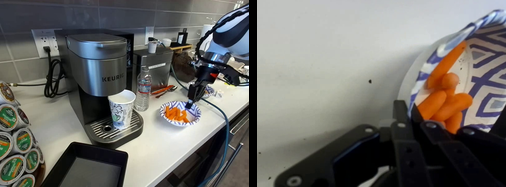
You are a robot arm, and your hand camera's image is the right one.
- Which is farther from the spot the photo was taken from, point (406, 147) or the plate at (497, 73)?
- The plate at (497, 73).
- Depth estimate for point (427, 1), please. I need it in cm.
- 20.7 cm.
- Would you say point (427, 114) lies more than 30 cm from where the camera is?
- Nope.
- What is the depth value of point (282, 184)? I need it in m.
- 0.080 m.
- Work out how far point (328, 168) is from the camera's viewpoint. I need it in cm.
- 9.1 cm.
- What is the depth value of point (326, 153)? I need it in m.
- 0.100 m.
